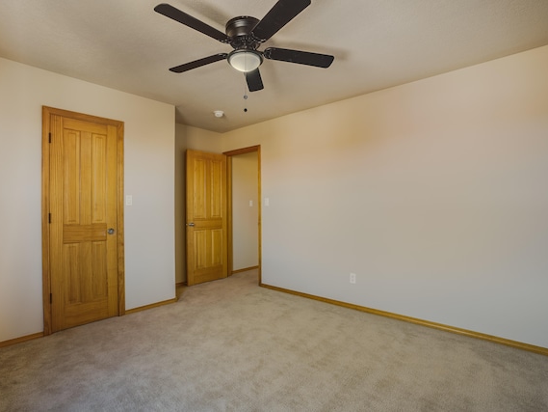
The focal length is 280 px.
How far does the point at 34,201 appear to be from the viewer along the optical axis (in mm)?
2609

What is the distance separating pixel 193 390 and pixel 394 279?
2.31 m

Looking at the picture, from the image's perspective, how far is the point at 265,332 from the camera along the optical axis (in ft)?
9.06

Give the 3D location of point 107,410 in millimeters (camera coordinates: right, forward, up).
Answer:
(-1006, 1672, -1229)

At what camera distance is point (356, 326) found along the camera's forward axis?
2932 millimetres

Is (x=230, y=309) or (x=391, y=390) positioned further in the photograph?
(x=230, y=309)

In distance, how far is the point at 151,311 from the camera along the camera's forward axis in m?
3.31

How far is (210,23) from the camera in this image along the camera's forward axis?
6.75 ft

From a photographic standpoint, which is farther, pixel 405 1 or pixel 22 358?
pixel 22 358

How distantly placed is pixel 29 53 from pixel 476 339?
4.72m

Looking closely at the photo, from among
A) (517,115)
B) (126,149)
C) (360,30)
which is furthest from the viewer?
(126,149)

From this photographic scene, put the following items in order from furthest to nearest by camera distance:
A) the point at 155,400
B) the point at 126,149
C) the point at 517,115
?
the point at 126,149 > the point at 517,115 > the point at 155,400

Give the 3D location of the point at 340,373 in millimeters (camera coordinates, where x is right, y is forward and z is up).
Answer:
(482, 2100, -1228)

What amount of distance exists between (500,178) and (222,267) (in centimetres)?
388

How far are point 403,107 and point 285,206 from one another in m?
1.92

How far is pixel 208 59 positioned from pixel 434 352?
2.93m

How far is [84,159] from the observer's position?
2.91m

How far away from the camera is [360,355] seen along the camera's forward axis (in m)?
2.36

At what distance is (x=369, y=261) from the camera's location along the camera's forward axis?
334 centimetres

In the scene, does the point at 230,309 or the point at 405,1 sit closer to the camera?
the point at 405,1

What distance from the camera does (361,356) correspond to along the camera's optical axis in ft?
7.71

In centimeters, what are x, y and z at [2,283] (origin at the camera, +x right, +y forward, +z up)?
(-242, 243, -68)

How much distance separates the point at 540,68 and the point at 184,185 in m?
4.29
